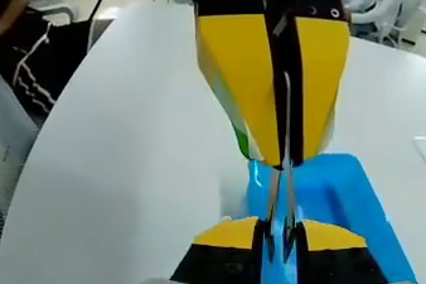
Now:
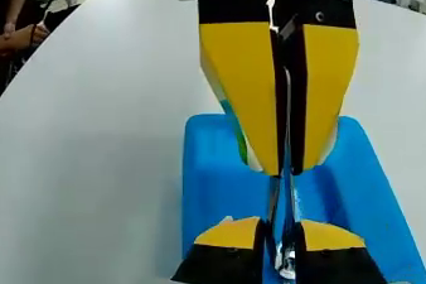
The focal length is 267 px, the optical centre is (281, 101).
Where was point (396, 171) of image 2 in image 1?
[378, 190]
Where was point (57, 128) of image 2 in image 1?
[114, 155]
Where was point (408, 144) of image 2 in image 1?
[387, 170]
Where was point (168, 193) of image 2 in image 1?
[223, 208]
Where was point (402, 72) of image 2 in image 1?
[383, 110]
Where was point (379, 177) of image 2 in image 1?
[370, 193]
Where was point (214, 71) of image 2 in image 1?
moved
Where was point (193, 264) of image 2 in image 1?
on the gripper
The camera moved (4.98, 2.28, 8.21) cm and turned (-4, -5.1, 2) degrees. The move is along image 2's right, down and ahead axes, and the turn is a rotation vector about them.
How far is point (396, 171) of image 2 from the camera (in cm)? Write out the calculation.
In image 1: (378, 190)
Lens distortion: too large to triangulate
Estimated depth ~ 23.2 cm
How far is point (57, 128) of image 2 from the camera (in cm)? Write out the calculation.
In image 1: (114, 155)
Lens distortion: too large to triangulate
Estimated depth ~ 18.0 cm
